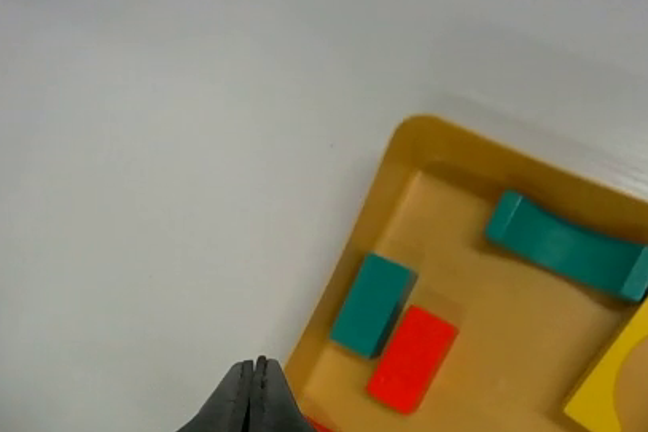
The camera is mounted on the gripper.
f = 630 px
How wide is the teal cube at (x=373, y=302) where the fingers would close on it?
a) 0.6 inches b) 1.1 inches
b
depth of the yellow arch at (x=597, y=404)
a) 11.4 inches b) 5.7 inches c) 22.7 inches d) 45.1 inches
a
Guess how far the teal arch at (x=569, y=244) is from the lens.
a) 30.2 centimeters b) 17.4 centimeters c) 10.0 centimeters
a
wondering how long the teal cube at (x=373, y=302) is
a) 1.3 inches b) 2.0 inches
b
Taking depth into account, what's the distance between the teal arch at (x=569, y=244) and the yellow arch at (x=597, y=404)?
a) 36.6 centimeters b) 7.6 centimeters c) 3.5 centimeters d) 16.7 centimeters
b
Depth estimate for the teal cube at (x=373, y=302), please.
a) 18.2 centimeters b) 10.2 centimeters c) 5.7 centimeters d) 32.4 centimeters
d
